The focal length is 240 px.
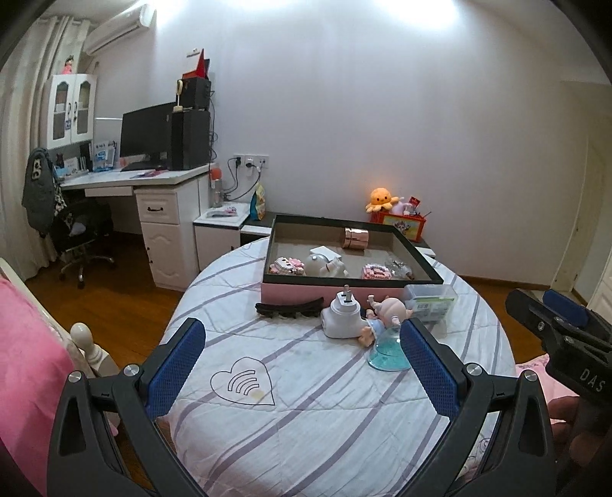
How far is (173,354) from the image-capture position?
75mm

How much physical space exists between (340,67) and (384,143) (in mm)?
588

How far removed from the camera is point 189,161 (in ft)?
3.972

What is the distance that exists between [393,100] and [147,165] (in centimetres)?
173.2

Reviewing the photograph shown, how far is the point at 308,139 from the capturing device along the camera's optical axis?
1.398 metres

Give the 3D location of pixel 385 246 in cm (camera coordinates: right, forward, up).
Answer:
(20.2, 53.3, 1.2)

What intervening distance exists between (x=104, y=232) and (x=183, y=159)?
0.930 meters

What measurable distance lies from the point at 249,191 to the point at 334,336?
1.440 meters

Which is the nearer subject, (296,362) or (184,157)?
(296,362)

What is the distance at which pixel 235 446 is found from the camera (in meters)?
0.149

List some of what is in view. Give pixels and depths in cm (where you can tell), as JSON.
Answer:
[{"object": "copper cylinder", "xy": [356, 238], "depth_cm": 49.1}, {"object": "white plug adapter", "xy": [342, 317], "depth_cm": 27.7}, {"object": "white desk", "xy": [153, 180], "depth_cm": 102.9}, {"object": "clear plastic case", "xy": [430, 302]}, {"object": "black hair clip", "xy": [289, 309], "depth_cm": 31.3}]

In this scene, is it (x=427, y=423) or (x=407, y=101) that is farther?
(x=407, y=101)

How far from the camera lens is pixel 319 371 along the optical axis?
23.8 cm

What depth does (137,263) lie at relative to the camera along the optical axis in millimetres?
1559

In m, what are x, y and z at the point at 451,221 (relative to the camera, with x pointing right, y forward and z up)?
(1.171, 1.540, 0.236)

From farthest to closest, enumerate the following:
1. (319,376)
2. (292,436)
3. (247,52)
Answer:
(247,52)
(319,376)
(292,436)

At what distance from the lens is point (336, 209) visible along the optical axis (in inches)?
62.72

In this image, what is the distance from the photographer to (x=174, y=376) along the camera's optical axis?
0.072 metres
